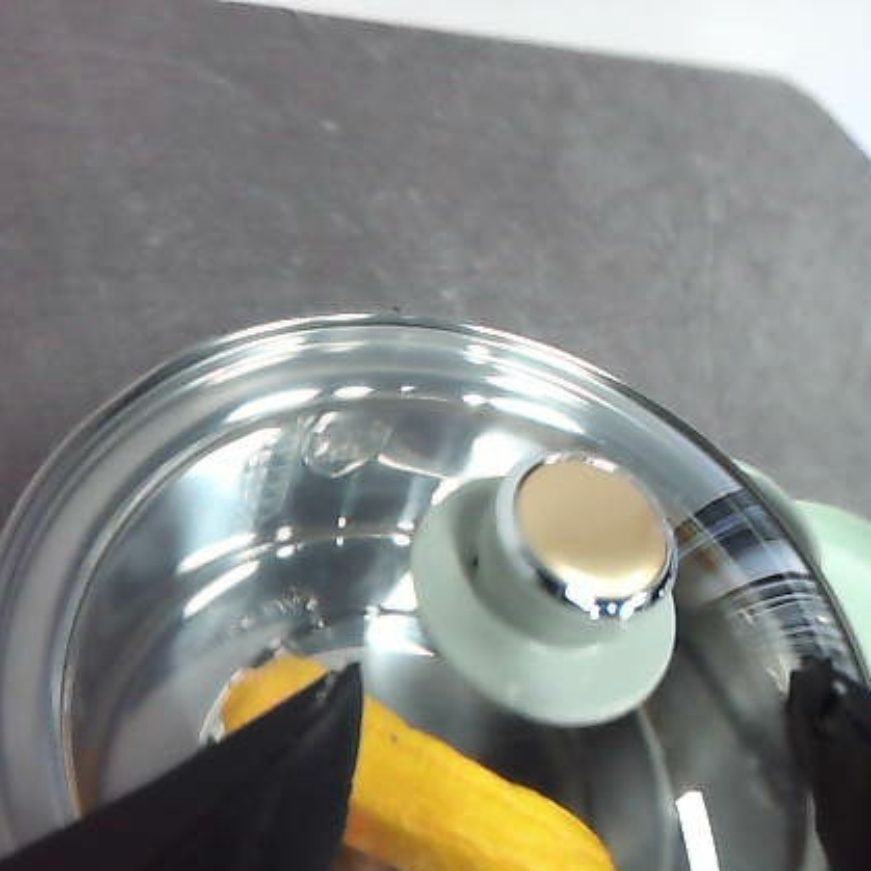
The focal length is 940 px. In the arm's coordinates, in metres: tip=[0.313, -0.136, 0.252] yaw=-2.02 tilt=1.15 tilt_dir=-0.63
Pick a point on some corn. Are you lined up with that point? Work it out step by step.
Corn: pixel (450, 813)
Where the gripper would land if lowered straight down: below the image
Error right in the image ≈ 0.017 m
Error up in the image ≈ 0.045 m
Image right, in the arm's axes = (cos(yaw), sin(yaw)) = (cos(-2.02), sin(-2.02)) = (-0.434, -0.901)
Image up, in the arm's axes = (-sin(yaw), cos(yaw)) = (0.901, -0.434)
Move = error right × image right + error up × image up = 0.017 × (-0.434, -0.901) + 0.045 × (0.901, -0.434) = (0.033, -0.035) m
Goal = tip + move = (0.313, -0.136) + (0.033, -0.035) = (0.346, -0.171) m
Distance to move = √(0.033² + (-0.035)²) = 0.048 m
Lined up (within 0.02 m)? 0.048 ≥ 0.02, so no
